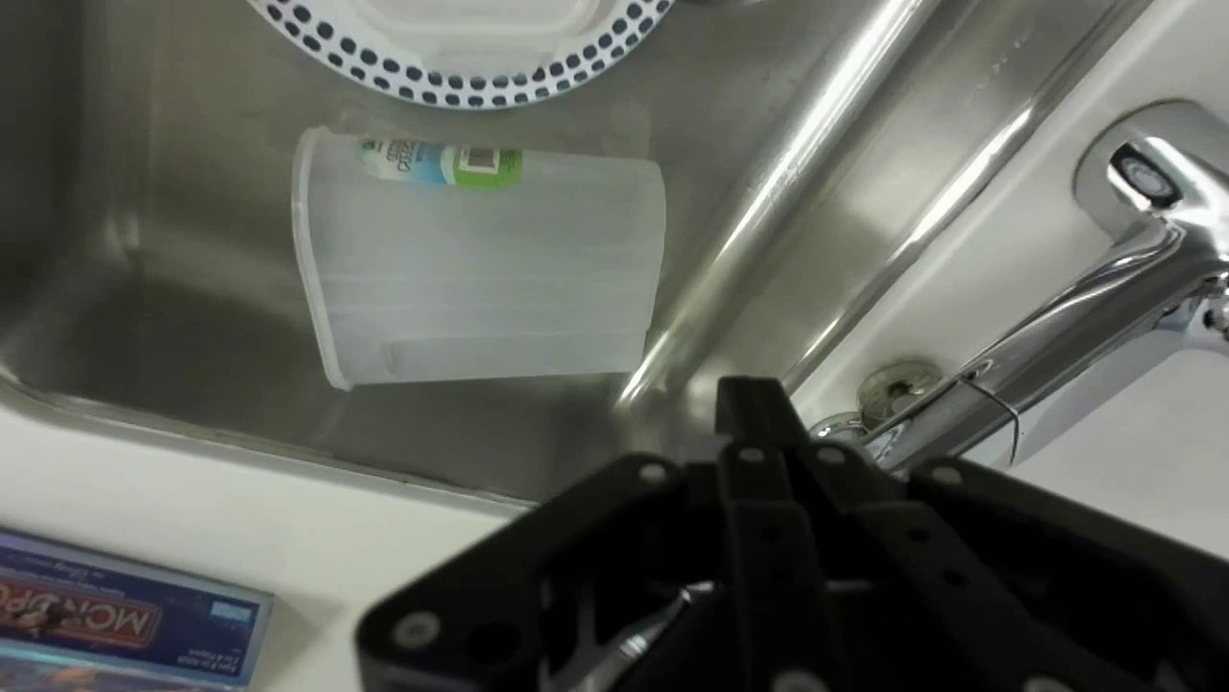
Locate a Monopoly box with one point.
(125, 614)
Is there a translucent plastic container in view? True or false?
true
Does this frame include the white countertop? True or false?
true
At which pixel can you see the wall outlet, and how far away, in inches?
I don't see the wall outlet anywhere in the frame.
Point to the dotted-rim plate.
(461, 92)
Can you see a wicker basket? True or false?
false
